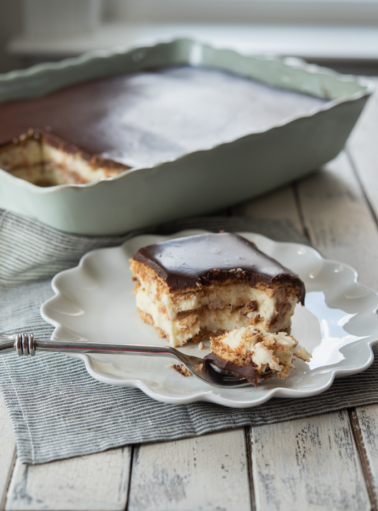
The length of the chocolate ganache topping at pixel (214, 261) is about 92 millimetres.
